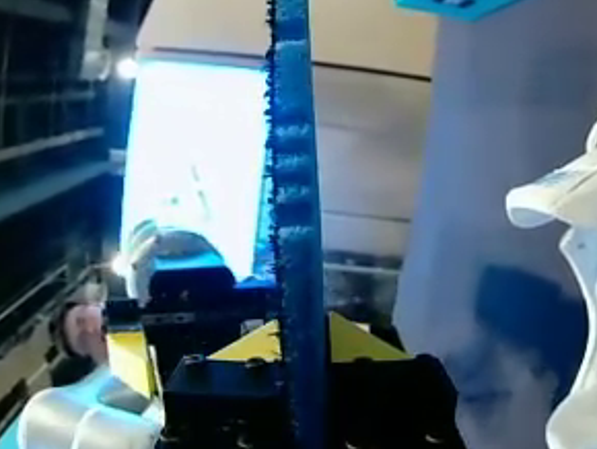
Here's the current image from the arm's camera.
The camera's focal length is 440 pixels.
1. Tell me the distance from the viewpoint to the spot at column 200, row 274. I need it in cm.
31.7
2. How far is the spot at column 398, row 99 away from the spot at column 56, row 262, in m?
6.511
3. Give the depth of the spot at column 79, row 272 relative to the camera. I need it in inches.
274.5
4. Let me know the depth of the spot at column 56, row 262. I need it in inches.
254.0
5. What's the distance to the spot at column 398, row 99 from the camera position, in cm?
192.7
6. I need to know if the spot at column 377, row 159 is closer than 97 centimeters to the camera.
No.
